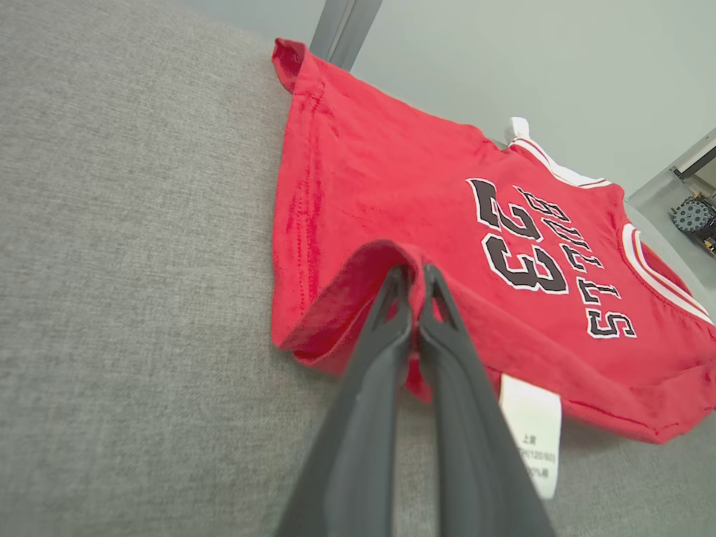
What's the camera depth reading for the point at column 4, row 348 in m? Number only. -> 0.11
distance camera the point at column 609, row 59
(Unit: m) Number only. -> 0.65
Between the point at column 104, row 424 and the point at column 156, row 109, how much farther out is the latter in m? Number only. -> 0.08
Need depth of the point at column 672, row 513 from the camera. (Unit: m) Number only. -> 0.19
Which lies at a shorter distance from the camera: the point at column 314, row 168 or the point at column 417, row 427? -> point at column 417, row 427
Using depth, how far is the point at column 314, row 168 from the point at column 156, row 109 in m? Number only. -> 0.08
